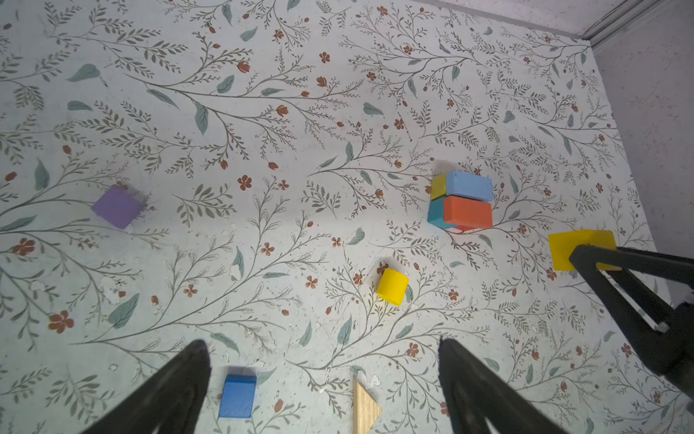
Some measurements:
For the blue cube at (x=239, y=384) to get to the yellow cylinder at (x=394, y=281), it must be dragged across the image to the right.
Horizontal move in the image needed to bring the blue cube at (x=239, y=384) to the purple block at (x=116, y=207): left.
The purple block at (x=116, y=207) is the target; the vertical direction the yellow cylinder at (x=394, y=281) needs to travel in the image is up.
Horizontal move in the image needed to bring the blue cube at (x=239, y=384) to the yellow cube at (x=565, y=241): right.
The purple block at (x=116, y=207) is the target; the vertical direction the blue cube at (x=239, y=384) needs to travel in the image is up.
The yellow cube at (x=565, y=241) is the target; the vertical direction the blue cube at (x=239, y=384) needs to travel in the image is up.
